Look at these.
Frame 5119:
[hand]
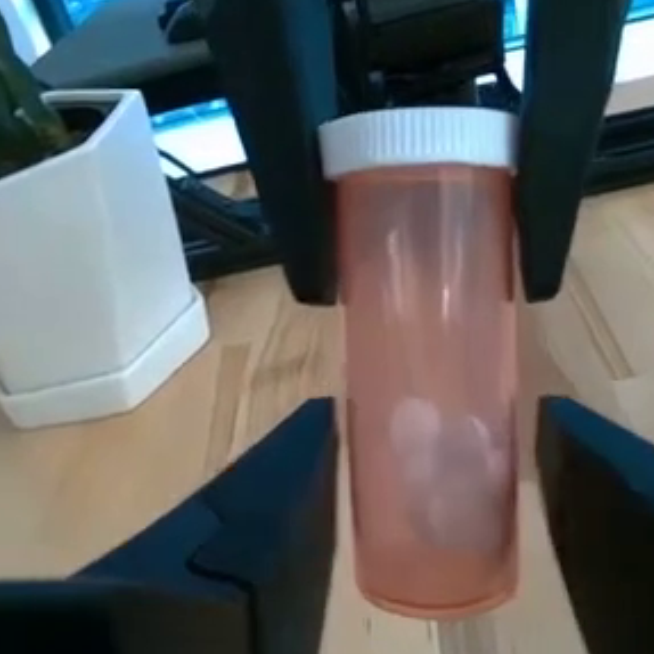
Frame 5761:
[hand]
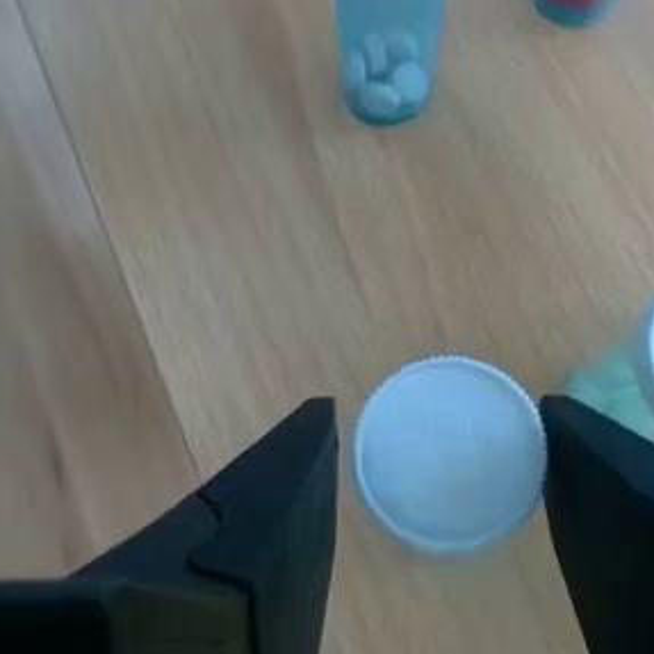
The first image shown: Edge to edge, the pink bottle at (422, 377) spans one inch.
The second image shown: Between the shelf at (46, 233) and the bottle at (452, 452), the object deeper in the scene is the shelf.
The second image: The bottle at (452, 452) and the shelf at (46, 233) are eleven inches apart.
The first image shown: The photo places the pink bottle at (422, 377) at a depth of four inches.
